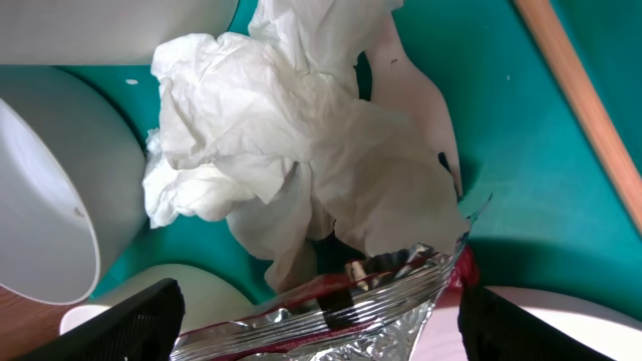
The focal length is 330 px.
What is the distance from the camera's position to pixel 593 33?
0.09 meters

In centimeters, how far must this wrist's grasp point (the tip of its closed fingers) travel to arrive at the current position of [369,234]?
2.4

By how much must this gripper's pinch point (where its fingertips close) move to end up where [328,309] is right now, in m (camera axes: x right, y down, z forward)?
(0.003, 0.004, 0.000)

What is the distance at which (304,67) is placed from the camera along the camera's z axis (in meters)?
0.10

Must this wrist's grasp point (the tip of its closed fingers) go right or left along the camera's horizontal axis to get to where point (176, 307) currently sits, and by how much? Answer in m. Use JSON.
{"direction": "left", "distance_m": 0.040}

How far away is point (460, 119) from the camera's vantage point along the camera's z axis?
4.58 inches

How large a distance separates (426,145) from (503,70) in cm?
3.5

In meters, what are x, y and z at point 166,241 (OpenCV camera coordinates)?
(-0.090, 0.034, 0.187)

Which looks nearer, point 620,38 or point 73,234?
point 620,38

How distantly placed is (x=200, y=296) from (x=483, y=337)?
132 mm

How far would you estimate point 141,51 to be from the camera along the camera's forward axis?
0.338ft

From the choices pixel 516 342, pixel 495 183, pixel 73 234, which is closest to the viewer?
pixel 516 342

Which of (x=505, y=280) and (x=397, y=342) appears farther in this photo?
(x=505, y=280)

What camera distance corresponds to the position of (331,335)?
0.315 ft

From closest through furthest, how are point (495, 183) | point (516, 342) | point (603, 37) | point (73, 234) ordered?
point (516, 342)
point (603, 37)
point (495, 183)
point (73, 234)

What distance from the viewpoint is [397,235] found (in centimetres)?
9.4

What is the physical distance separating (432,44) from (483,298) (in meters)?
0.08

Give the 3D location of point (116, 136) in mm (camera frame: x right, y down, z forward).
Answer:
(-90, -19, 142)

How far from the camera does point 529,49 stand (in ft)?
0.33

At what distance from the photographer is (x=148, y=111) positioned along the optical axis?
0.15 meters

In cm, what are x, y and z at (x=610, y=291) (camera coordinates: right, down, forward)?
(11.5, 4.4, 12.9)

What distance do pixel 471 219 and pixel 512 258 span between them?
0.081 feet

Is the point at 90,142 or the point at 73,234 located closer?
the point at 90,142

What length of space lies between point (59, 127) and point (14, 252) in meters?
0.11

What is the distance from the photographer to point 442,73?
4.38 inches

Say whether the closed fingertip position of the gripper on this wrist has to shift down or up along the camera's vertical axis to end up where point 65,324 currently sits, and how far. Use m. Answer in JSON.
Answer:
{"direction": "down", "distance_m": 0.039}

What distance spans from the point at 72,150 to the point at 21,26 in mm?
60
